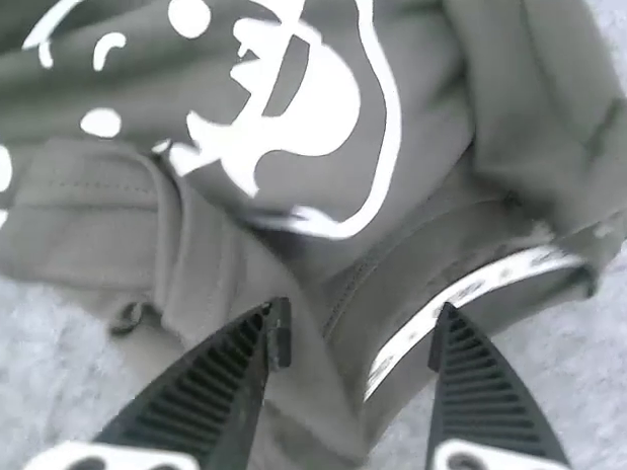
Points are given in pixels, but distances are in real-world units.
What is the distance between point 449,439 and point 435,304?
0.321ft

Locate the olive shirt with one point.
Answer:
[111,227]

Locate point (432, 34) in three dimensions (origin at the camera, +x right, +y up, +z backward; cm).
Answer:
(4.0, 6.8, -15.6)

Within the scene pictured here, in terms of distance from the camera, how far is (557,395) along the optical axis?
193mm

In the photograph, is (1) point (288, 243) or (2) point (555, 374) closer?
(1) point (288, 243)

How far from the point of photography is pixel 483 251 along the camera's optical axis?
0.176 meters

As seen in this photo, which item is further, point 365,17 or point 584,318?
point 584,318

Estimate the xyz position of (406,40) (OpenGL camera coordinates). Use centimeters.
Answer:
(3.2, 6.6, -15.6)

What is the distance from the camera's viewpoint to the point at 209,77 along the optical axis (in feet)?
0.495

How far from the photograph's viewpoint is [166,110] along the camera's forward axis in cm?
15.1

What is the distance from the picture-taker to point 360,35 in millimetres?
154

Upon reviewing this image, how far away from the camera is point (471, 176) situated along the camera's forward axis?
0.172m

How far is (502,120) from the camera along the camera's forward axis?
0.163 meters

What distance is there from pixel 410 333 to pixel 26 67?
0.159 m

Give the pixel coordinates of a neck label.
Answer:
[465, 292]

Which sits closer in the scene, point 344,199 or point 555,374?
point 344,199

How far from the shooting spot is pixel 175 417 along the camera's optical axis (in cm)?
8.6

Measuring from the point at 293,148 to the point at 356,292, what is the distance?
2.31 inches

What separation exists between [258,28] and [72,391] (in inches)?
5.45
